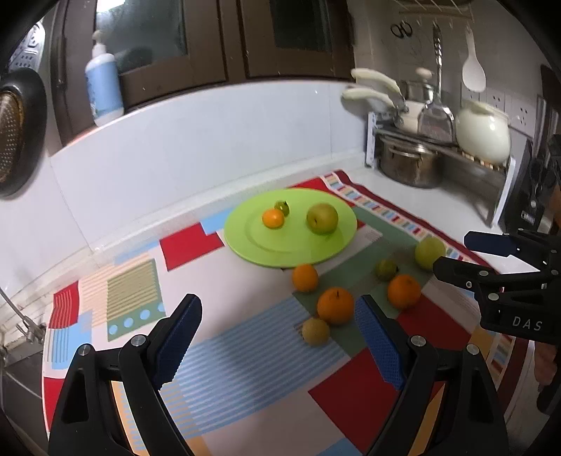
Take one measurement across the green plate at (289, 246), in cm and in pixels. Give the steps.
Real size ≈ 21.5 cm
Opposite edges: (225, 236), (356, 219)
Apparent size = √((356 - 225)² + (236 - 219)²) = 132 px
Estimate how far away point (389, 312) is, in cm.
21.9
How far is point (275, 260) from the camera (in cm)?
28.8
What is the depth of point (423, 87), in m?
0.333
